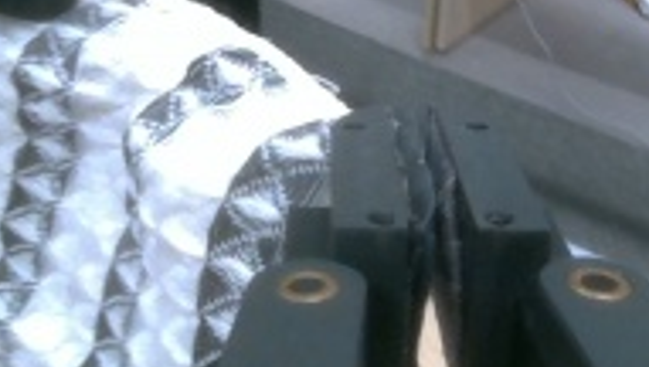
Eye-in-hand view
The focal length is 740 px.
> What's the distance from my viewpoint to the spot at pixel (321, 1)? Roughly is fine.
211 centimetres
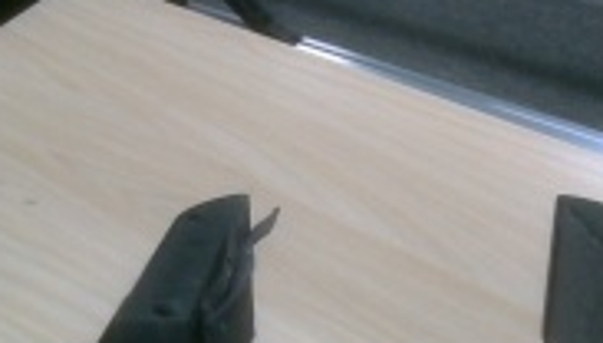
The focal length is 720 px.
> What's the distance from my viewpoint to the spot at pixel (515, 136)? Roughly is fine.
44 centimetres
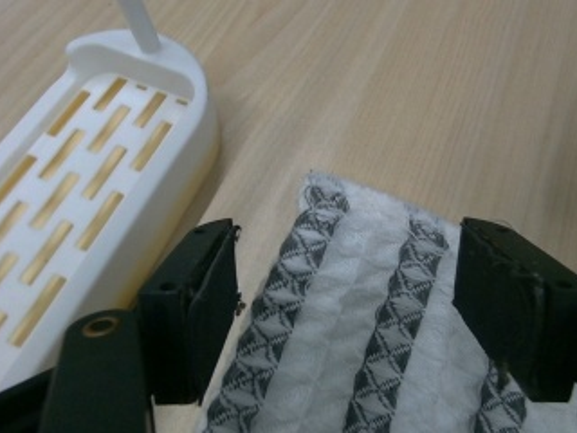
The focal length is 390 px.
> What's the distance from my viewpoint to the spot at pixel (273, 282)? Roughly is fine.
12 centimetres
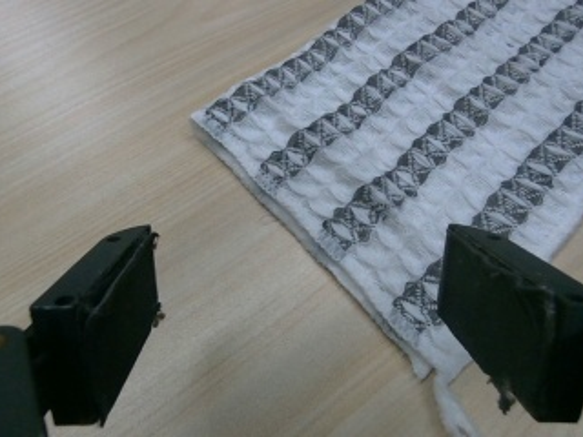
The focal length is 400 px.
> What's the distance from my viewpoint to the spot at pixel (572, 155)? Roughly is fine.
15 centimetres
